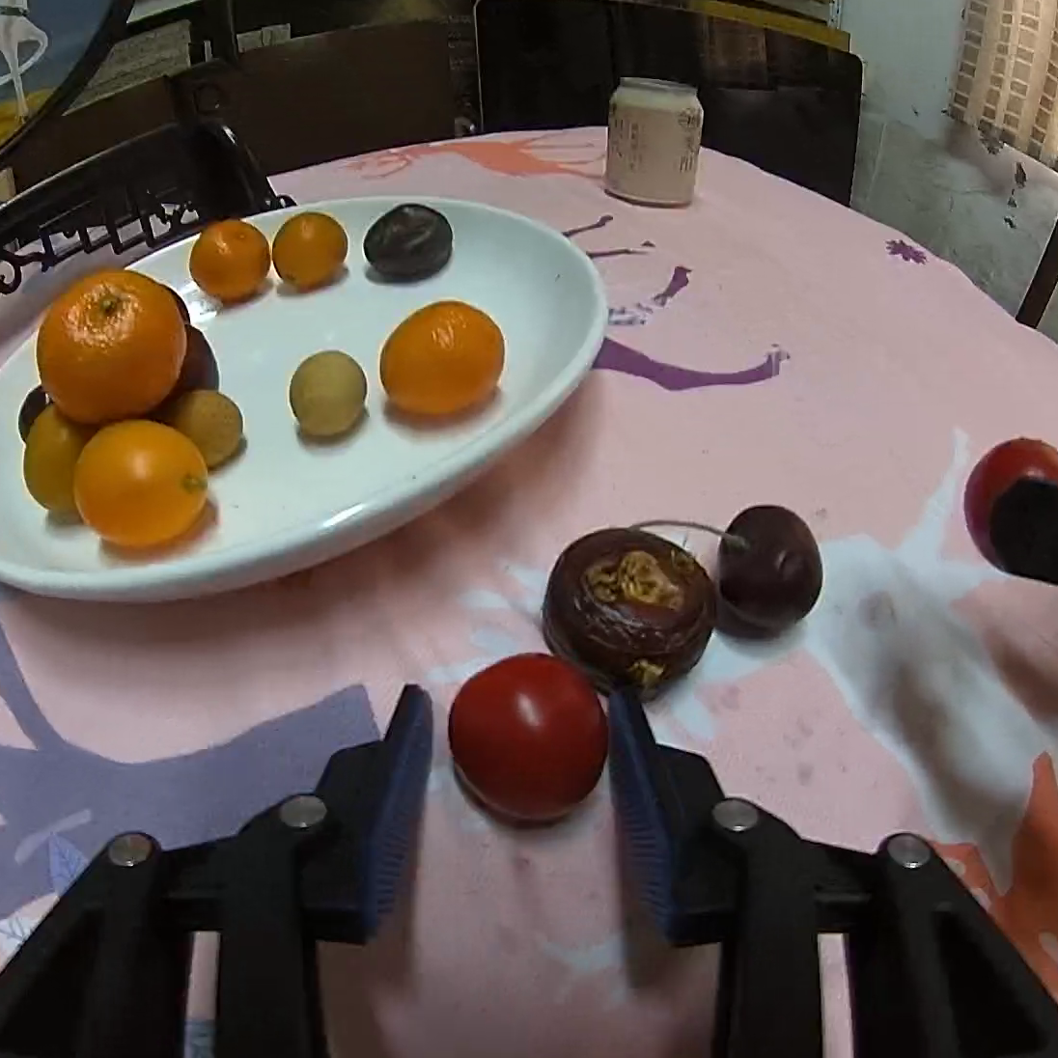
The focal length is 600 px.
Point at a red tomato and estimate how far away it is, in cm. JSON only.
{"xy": [529, 737], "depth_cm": 10.1}
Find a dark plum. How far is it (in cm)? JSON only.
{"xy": [769, 567], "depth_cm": 12.9}
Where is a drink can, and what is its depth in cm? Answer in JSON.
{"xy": [654, 138], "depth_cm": 31.1}
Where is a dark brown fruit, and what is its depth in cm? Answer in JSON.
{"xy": [628, 608], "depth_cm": 12.4}
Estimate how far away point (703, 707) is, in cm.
12.9
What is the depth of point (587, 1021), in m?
0.085
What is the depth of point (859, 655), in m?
0.136
